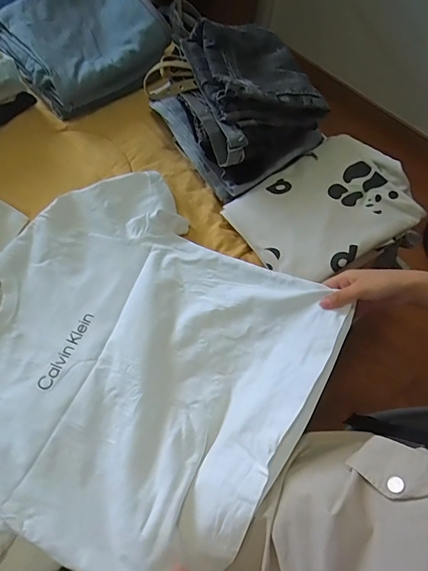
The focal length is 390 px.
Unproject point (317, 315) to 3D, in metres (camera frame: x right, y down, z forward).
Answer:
(0.140, 0.041, 0.525)

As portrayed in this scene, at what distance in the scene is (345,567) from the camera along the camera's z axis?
1.253ft

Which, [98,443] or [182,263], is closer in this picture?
[98,443]

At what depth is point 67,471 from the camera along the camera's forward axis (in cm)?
49.4

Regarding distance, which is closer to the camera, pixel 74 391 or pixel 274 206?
pixel 74 391

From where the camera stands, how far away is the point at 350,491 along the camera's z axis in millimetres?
413

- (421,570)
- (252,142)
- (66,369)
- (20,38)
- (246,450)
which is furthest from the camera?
(20,38)

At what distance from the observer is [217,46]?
2.008ft

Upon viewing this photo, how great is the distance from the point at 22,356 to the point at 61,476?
0.563 feet

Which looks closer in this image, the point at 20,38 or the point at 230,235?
the point at 230,235

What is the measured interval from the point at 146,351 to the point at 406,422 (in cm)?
40.3

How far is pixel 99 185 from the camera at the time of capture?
0.657 m

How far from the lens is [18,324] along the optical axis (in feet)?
1.893

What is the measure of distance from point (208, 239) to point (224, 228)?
0.035 m

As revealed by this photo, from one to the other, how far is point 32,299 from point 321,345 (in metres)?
0.430

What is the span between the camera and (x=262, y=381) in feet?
1.755

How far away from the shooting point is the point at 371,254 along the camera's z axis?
61.2 cm

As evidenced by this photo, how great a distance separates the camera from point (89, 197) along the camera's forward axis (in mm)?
649

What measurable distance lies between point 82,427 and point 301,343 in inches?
12.30

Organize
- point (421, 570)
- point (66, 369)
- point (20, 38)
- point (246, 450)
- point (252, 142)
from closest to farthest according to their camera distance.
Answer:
point (421, 570) < point (246, 450) < point (66, 369) < point (252, 142) < point (20, 38)

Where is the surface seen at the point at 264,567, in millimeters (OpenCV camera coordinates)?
(57, 320, 444)

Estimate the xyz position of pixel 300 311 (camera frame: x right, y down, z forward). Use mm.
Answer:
(121, 37, 544)

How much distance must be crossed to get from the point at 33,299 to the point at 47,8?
59.3 cm
